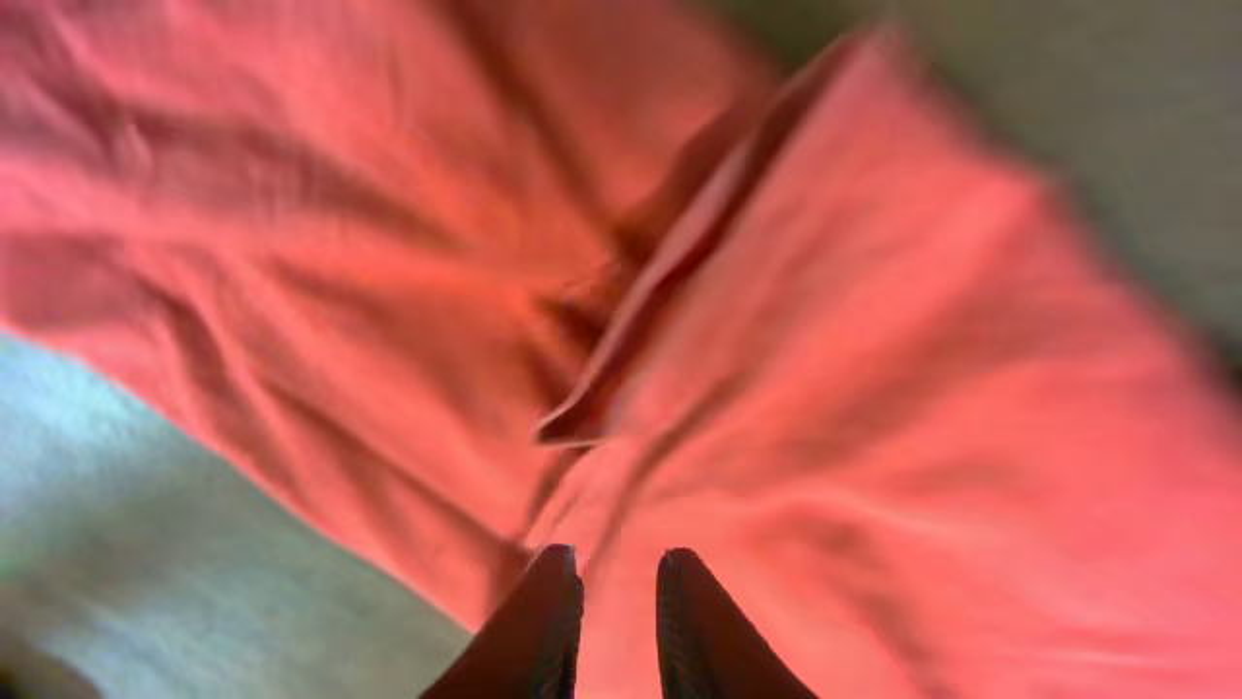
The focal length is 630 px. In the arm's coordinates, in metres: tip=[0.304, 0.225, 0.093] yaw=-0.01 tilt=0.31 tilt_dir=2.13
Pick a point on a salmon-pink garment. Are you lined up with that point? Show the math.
Salmon-pink garment: pixel (352, 200)
Spot straight below the gripper: (670, 412)
Gap right in the image ~ -0.104 m
Gap up in the image ~ 0.063 m
Image right, in the arm's axes = (cos(yaw), sin(yaw)) = (cos(-0.01), sin(-0.01)) = (1.000, -0.010)
Image up, in the arm's axes = (-sin(yaw), cos(yaw)) = (0.010, 1.000)
Move = gap right * image right + gap up * image up = -0.104 * (1.000, -0.010) + 0.063 * (0.010, 1.000) = (-0.103, 0.064) m
Goal = tip + move = (0.304, 0.225) + (-0.103, 0.064) = (0.201, 0.289) m
Distance to move = sqrt((-0.103)**2 + 0.064**2) = 0.121 m
Lined up (within 0.02 m)? 0.121 >= 0.02, so no
